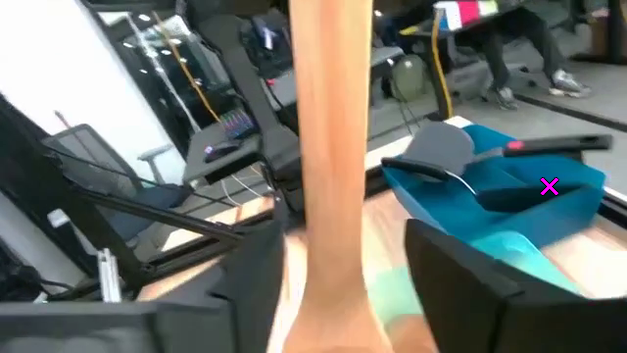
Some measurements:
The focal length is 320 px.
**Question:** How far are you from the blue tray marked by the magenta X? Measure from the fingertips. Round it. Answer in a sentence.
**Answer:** It measures 36 centimeters.

